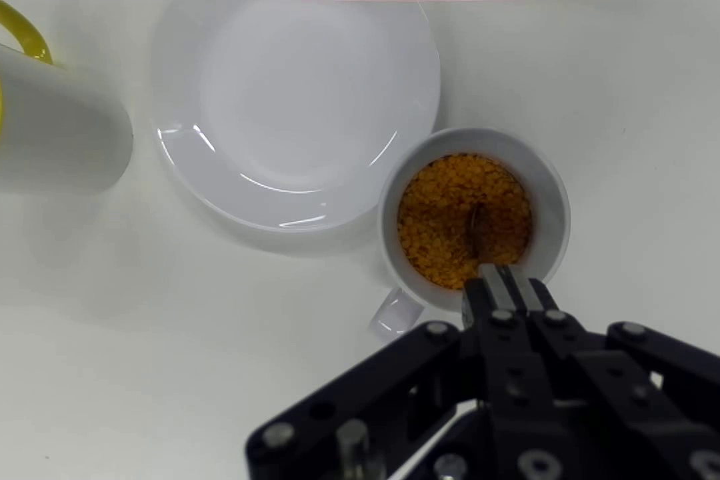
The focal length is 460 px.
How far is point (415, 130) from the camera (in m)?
0.295
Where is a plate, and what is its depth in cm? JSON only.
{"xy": [295, 93], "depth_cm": 30.4}
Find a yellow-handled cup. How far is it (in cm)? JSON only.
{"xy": [59, 127], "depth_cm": 25.0}
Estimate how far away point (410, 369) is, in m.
0.101
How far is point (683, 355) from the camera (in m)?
0.109
